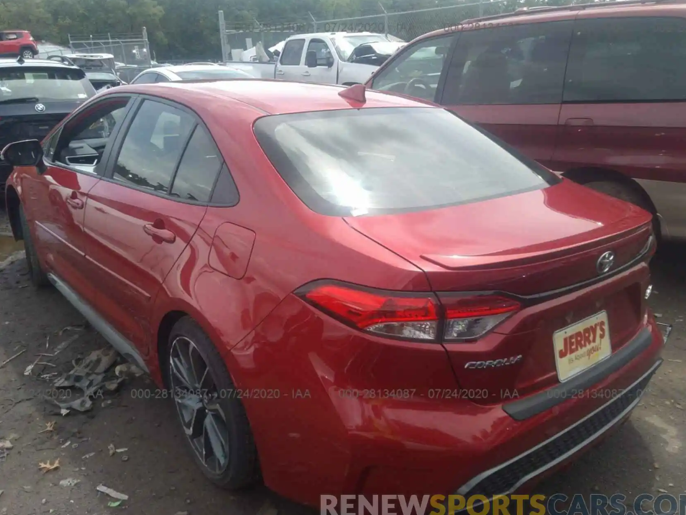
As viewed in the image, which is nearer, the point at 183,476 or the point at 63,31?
the point at 183,476

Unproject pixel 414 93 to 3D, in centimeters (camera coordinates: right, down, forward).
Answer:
(70, -162, 597)

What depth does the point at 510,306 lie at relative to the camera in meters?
1.81

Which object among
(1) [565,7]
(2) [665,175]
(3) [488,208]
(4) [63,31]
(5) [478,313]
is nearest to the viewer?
(5) [478,313]

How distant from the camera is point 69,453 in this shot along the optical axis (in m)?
2.87

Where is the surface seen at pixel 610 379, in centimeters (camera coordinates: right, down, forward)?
(94, 43, 216)

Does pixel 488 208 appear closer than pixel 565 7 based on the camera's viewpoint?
Yes

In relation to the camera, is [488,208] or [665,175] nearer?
[488,208]

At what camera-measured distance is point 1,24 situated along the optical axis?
55.4m

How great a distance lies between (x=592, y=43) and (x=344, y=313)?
3651 mm

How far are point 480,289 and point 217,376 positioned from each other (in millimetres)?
1072

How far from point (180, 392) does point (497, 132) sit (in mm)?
3406

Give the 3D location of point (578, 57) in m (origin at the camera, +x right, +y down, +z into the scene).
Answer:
(1.75, -1.49, 4.49)

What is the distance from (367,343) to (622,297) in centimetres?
105

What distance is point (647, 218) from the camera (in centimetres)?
238

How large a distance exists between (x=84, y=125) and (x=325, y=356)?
2.92 meters

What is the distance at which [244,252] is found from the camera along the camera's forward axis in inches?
84.8

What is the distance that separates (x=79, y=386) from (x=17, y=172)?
6.84 feet

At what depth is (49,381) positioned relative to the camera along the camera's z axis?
351 cm

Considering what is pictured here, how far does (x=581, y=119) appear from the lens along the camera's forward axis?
4401mm

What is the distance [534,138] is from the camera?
4.67 metres

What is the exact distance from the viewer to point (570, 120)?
446 centimetres

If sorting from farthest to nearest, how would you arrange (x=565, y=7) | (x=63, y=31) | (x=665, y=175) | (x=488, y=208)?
(x=63, y=31), (x=565, y=7), (x=665, y=175), (x=488, y=208)
